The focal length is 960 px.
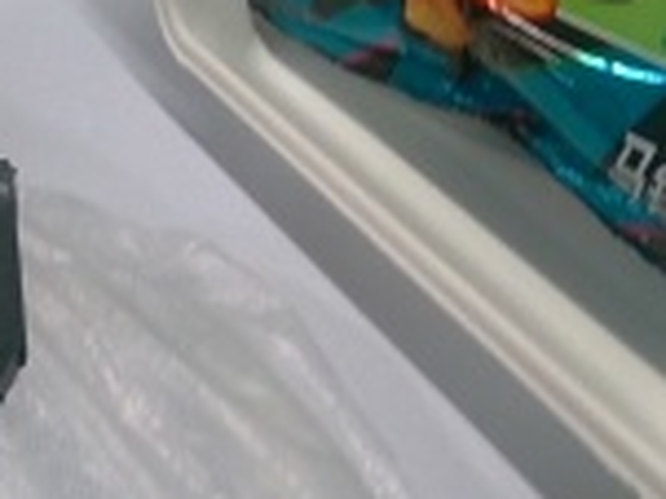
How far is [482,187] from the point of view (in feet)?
0.787

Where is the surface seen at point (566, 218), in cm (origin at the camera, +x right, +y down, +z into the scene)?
(5.6, -0.8, 23.4)

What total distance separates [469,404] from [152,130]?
0.110 meters

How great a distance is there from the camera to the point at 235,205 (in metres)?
0.240

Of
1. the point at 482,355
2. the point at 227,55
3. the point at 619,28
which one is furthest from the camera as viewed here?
the point at 227,55

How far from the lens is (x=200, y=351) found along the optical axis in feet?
0.714

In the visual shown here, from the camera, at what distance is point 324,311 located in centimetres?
22.4

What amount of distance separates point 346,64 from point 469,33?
0.048 metres

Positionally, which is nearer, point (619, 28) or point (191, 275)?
point (619, 28)

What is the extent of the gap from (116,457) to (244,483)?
2.8cm

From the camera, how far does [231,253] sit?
0.764 ft

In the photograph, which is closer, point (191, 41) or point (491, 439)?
point (491, 439)

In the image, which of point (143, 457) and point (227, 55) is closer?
point (143, 457)

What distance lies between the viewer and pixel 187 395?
8.31 inches

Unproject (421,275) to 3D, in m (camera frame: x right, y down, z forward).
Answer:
(0.018, 0.005, 0.202)

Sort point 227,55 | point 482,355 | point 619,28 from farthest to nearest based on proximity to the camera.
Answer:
point 227,55, point 482,355, point 619,28

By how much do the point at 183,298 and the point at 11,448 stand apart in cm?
5.0

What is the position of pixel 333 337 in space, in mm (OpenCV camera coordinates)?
(0, 20, 220)

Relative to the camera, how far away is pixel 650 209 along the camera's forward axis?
0.194m

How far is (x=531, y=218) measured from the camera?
0.235m

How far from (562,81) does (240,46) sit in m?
0.093

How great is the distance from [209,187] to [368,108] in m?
0.048

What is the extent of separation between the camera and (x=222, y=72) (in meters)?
0.229
